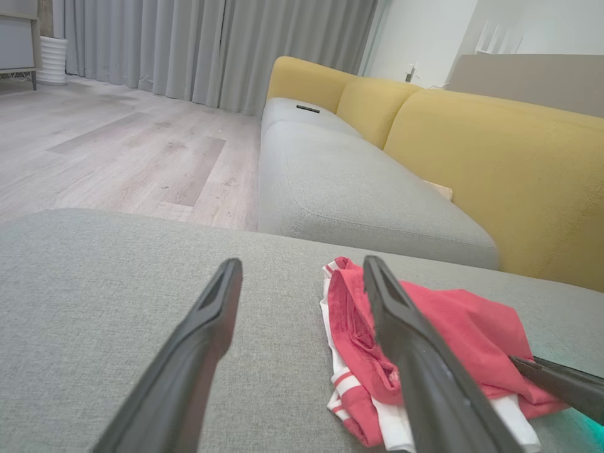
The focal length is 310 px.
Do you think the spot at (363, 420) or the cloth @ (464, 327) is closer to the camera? the spot at (363, 420)
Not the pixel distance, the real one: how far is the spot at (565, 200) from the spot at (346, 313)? ~27.9 inches
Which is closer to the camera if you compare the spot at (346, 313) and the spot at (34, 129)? the spot at (346, 313)
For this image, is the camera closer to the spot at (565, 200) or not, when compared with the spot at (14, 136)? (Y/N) Y
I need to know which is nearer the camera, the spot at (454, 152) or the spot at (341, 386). the spot at (341, 386)
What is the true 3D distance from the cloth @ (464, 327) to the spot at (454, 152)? ~38.5 inches
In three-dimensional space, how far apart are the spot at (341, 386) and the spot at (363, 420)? ~1.1 inches
